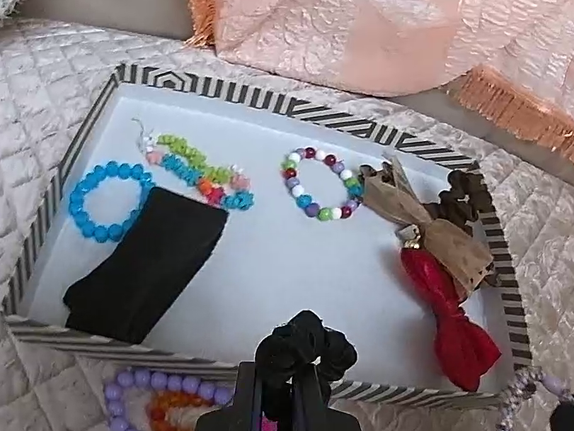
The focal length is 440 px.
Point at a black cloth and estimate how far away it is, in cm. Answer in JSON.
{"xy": [119, 300], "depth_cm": 21.5}
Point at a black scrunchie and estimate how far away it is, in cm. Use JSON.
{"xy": [300, 342], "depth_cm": 12.1}
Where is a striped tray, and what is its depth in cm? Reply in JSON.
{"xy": [504, 298], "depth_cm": 30.3}
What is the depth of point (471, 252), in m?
0.29
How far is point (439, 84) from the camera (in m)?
0.40
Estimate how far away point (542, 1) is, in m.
0.31
